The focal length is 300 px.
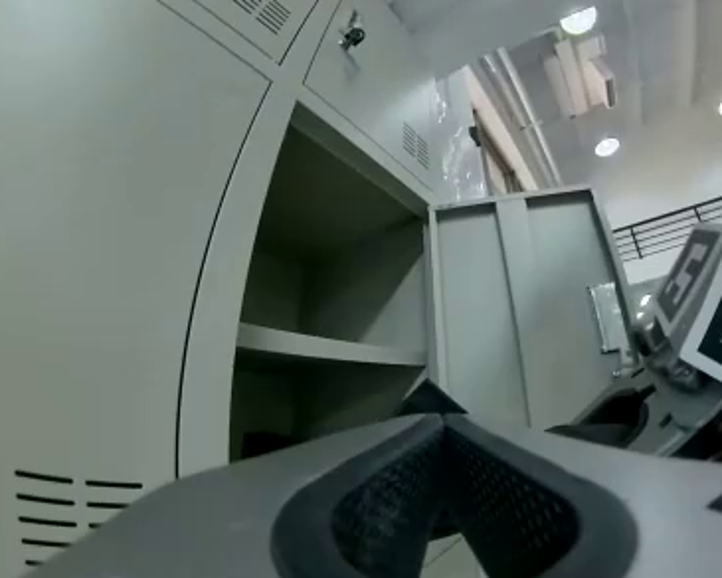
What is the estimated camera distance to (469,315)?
0.364m

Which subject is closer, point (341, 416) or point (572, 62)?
point (341, 416)

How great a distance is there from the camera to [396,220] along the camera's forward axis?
0.486m

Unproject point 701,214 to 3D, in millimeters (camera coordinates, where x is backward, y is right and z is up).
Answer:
(-3312, 6575, 1410)

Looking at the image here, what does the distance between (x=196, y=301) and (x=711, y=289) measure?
26.5 centimetres

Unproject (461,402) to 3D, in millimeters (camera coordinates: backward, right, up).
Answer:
(-337, 116, -141)

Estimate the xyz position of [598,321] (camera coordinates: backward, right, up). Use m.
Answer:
(-0.289, 0.285, -0.046)

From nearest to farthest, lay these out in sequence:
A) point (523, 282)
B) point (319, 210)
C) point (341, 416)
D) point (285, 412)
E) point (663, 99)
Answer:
point (523, 282)
point (319, 210)
point (341, 416)
point (285, 412)
point (663, 99)

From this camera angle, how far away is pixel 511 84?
340.6cm

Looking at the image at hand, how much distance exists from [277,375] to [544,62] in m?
5.180

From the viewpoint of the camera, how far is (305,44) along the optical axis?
0.964 ft

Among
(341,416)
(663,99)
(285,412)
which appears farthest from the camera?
(663,99)

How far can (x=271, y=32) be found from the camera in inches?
10.24

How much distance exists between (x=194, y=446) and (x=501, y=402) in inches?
11.93

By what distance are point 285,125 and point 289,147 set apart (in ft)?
0.233

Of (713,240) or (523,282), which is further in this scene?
(523,282)

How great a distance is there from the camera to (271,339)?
0.273 m

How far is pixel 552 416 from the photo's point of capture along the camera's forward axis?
0.280 metres

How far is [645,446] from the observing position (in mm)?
97

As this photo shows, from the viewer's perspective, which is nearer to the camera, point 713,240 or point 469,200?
point 713,240

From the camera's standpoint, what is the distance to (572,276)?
1.048ft

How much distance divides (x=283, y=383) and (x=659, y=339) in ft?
2.157

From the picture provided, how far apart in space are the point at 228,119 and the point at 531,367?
388 millimetres
